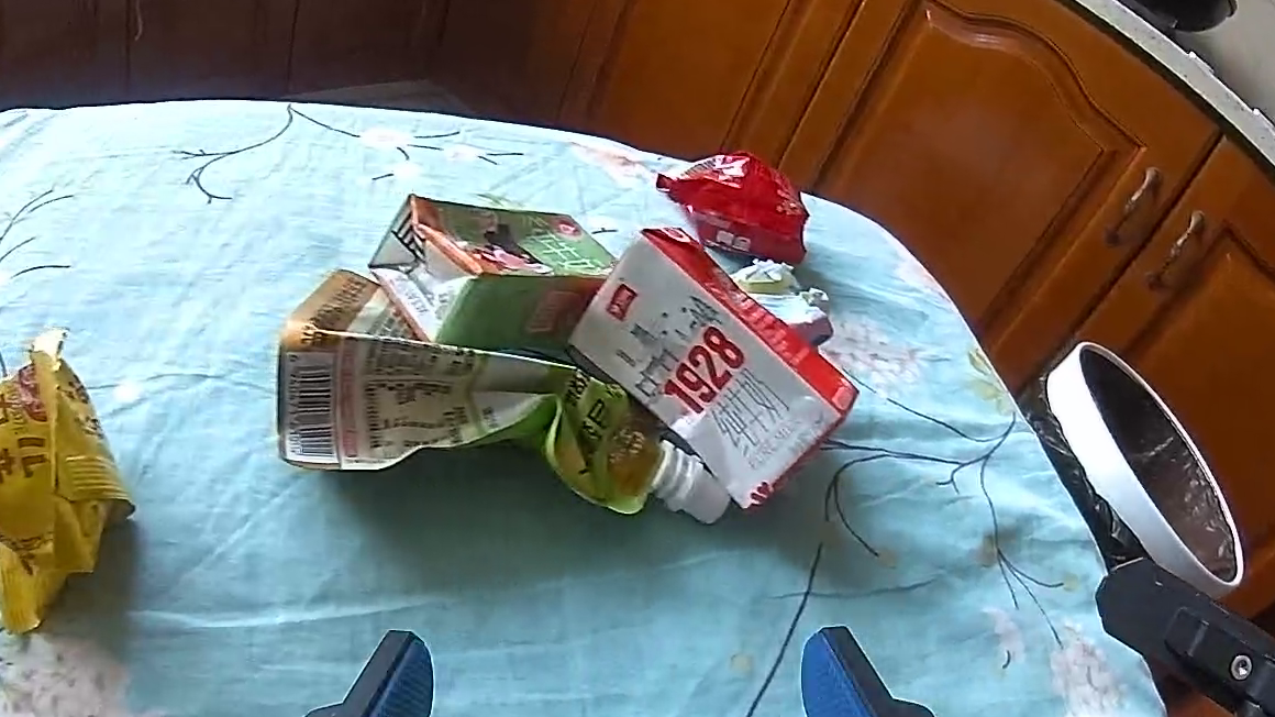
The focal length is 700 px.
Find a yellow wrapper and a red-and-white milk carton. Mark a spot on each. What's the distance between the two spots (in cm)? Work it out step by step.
Yellow wrapper: pixel (36, 483), depth ≈ 12.6 cm
Red-and-white milk carton: pixel (718, 373), depth ≈ 22.1 cm
Offset in the image plane ≈ 17.9 cm
Depth offset = 22.1 - 12.6 = 9.5 cm
Distance = √(offset in the image plane² + depth offset²) = √(17.9² + 9.5²) = 20.3 cm
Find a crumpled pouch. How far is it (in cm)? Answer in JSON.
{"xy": [410, 395], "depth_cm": 20.2}
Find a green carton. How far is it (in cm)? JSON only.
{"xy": [498, 263], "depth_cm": 22.0}
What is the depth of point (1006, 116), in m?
0.636
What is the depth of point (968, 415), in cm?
34.6
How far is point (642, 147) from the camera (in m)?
1.059
